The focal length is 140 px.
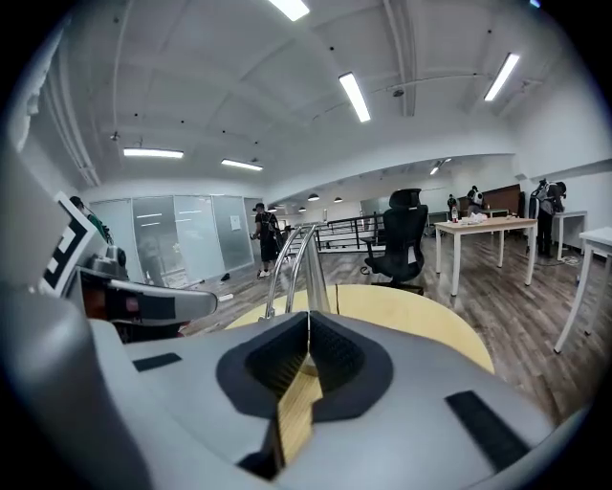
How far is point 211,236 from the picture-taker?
3.691 m

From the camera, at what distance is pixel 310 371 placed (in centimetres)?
19.8

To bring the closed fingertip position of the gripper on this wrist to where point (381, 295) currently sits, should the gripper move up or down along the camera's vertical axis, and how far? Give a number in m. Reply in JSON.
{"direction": "down", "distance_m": 0.119}

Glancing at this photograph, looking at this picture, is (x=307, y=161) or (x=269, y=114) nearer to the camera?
(x=269, y=114)

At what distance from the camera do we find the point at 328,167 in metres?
3.880

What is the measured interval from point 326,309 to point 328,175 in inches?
167.05

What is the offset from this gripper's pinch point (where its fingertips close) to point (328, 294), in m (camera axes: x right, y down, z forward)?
(0.082, 0.139, 0.396)

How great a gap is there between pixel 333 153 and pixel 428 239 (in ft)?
13.029

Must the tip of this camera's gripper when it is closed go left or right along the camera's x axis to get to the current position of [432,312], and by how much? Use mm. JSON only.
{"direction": "right", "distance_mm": 313}

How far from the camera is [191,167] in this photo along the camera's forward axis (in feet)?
10.488

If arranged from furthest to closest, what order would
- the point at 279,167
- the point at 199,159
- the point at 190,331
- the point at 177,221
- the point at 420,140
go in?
the point at 279,167 > the point at 199,159 > the point at 177,221 > the point at 420,140 > the point at 190,331

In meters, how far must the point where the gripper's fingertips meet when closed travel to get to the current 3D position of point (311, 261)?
0.140

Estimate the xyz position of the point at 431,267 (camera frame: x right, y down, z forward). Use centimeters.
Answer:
(206.8, 43.9, 196.5)

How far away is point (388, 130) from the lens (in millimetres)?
2796

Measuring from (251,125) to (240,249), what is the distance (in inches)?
139.62

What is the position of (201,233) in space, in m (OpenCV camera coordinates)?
(-2.933, -0.225, 3.464)

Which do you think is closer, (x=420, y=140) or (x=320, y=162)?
(x=420, y=140)

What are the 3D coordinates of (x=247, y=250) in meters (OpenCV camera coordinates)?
(-2.007, 0.300, 4.580)

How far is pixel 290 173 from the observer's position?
182.44 inches

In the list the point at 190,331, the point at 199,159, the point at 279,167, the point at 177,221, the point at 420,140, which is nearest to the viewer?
the point at 190,331

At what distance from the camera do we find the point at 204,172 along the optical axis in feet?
11.525

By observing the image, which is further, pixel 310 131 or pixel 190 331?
pixel 310 131

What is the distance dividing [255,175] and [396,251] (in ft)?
17.570

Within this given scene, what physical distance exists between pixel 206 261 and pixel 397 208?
437.4 cm

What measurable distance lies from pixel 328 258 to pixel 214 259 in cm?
320.3

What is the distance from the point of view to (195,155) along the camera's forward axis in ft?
10.276

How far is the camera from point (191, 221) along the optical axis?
10.701 feet
